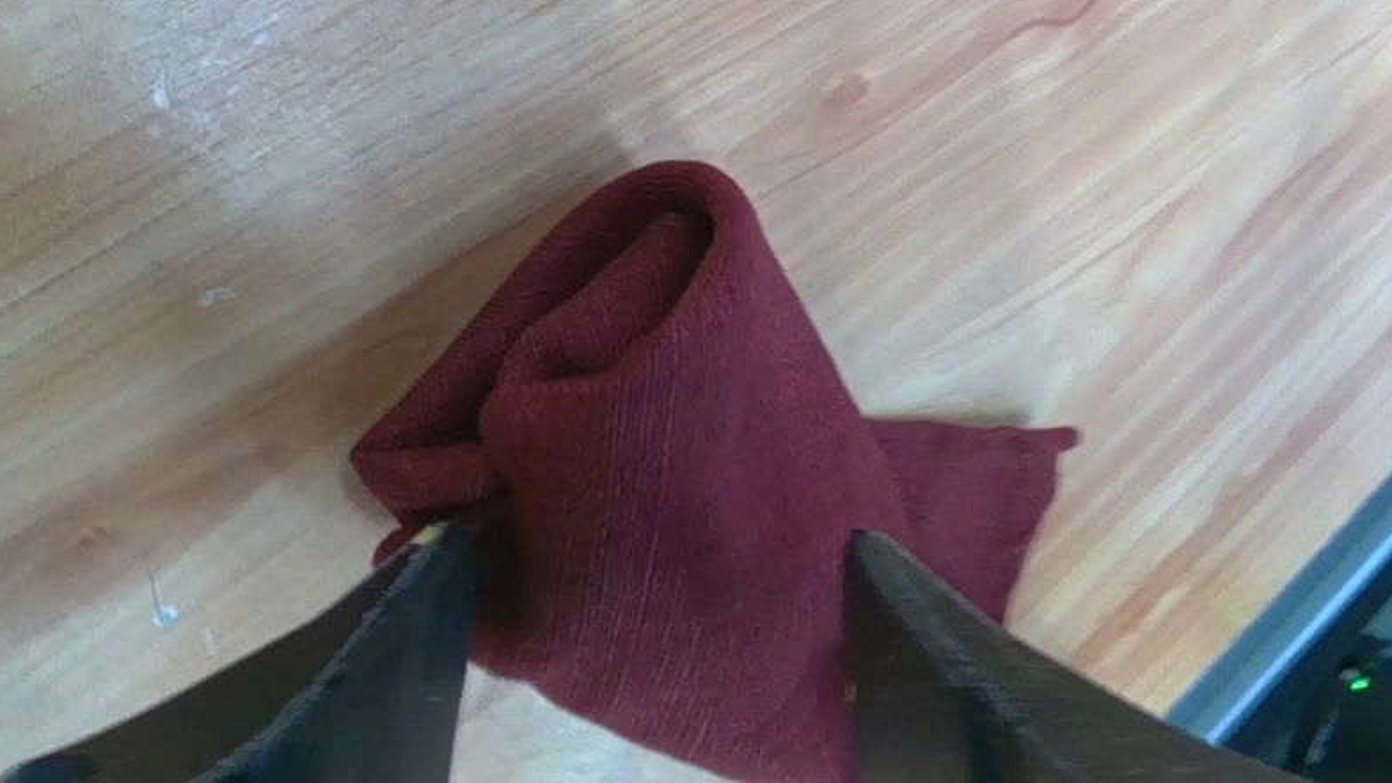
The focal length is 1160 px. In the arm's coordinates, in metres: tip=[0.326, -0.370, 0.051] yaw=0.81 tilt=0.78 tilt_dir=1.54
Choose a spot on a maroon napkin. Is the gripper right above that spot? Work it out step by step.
Maroon napkin: pixel (634, 428)
Where the gripper would land: (639, 545)
Gap right in the picture ~ 0.000 m
Gap up in the picture ~ 0.017 m
Picture right, in the arm's axes = (cos(yaw), sin(yaw)) = (cos(0.81), sin(0.81)) = (0.689, 0.724)
Picture up, in the arm's axes = (-sin(yaw), cos(yaw)) = (-0.724, 0.689)
Move = gap right * picture right + gap up * picture up = 0.000 * (0.689, 0.724) + 0.017 * (-0.724, 0.689) = (-0.012, 0.012) m
Target = tip + move = (0.326, -0.370) + (-0.012, 0.012) = (0.314, -0.358) m
Length of the move = sqrt((-0.012)**2 + 0.012**2) = 0.017 m
Lined up (within 0.02 m)? 0.017 < 0.02, so yes
